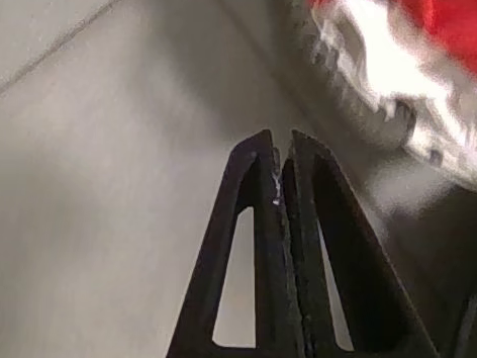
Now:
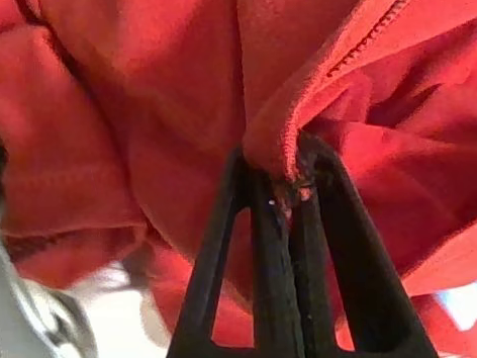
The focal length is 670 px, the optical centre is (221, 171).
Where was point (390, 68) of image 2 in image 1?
out of view
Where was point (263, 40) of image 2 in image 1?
out of view
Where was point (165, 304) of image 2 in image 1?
[401, 6]
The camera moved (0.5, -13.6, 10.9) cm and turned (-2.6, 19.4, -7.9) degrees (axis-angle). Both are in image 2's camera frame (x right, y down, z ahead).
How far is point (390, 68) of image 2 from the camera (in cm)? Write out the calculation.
Same point in image 1: out of view, so can't triangulate
Estimated depth ≈ 22.5 cm
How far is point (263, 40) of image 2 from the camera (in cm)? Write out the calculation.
Same point in image 1: out of view, so can't triangulate
Estimated depth ≈ 16.5 cm
